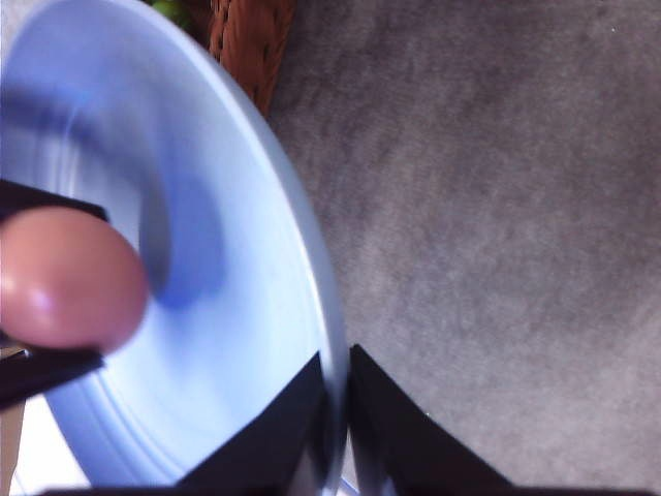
The estimated depth of point (123, 166) from the camera is 18.7cm.
The picture puts point (177, 327) at a depth of 18.7cm.
The range from the camera to point (30, 50) is 16.0cm.
As the crow flies, point (333, 470) to point (166, 467) is 11.7cm.
The range from the camera to point (166, 467) is 18.7cm.
distance from point (177, 327) to point (366, 360) is roughly 10.2cm
